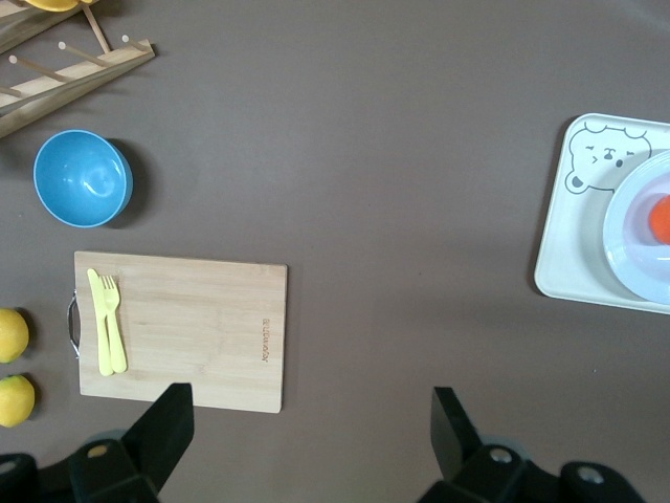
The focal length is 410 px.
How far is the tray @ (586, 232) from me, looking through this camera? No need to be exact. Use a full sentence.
From the lens, the tray @ (586, 232) is about 59 centimetres away.
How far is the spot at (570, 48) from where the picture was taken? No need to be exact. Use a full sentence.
The depth of the spot at (570, 48) is 56 centimetres.
